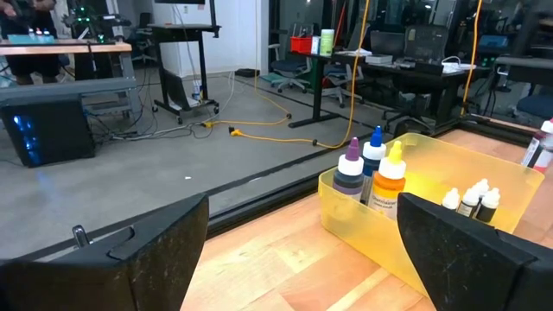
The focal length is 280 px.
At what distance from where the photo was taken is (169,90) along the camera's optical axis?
2979mm

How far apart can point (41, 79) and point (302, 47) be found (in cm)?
225.7

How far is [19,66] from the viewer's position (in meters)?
2.19

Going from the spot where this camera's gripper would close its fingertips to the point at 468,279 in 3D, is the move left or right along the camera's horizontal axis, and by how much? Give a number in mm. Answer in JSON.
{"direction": "right", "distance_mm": 38}

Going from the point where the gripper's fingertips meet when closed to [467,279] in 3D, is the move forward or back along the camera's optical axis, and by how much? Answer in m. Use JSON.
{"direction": "back", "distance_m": 0.038}

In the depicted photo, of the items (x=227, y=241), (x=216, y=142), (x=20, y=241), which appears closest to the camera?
(x=227, y=241)

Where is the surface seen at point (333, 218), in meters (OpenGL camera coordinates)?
(0.065, -0.071, -0.334)

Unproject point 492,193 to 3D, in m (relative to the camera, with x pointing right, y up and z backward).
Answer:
(0.267, -0.043, -0.345)

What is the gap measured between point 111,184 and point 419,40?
10.264 feet

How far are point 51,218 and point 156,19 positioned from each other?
2799 mm

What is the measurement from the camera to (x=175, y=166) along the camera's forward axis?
2214mm

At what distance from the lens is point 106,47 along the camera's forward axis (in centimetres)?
187.3

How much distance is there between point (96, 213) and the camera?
168.1 centimetres

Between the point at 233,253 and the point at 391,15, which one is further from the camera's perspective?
the point at 391,15

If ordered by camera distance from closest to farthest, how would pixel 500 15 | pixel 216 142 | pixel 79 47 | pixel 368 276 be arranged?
pixel 368 276 < pixel 79 47 < pixel 216 142 < pixel 500 15

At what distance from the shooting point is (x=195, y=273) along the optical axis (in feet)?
0.95

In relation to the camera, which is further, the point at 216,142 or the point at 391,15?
the point at 391,15

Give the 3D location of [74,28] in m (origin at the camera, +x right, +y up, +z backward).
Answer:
(-1.452, 0.922, -1.966)

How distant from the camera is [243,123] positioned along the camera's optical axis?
118.40 inches

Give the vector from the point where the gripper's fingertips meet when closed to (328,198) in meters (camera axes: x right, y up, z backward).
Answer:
(0.048, -0.027, -0.214)

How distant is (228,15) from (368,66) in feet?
9.50

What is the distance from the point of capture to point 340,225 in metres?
0.33

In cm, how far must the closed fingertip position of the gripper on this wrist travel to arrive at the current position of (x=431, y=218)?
4.4

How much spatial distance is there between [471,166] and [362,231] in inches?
9.74

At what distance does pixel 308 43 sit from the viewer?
7.984ft

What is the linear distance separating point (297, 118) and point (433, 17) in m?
2.01
